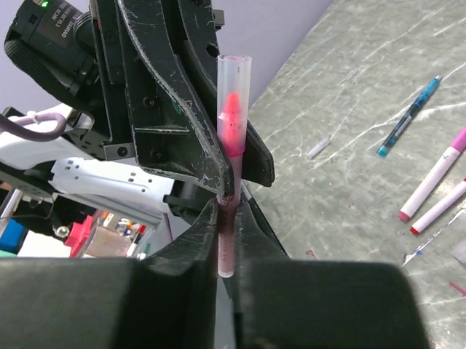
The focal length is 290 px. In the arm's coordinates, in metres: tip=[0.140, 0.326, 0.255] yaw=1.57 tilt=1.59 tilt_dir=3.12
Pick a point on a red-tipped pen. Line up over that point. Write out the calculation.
Red-tipped pen: pixel (231, 139)
Where the gripper would land: (424, 305)
Offset right in the picture ≈ 0.035 m, after correcting for the viewing angle (in raw pixels, the point is left of the landing spot)
Offset up in the picture ≈ 0.003 m
Picture right, in the arm's axes = (cos(yaw), sin(yaw)) = (cos(1.57), sin(1.57)) = (0.001, 1.000)
Picture up, in the arm's axes = (-sin(yaw), cos(yaw)) = (-1.000, 0.001)
Move = offset right * picture right + offset up * picture up = 0.035 * (0.001, 1.000) + 0.003 * (-1.000, 0.001) = (-0.003, 0.035) m
New position = tip + move = (0.140, 0.326) + (-0.003, 0.035) = (0.137, 0.361) m
Distance to move = sqrt((-0.003)^2 + 0.035^2) = 0.035 m
Already lined up (within 0.02 m)? 0.035 >= 0.02, so no
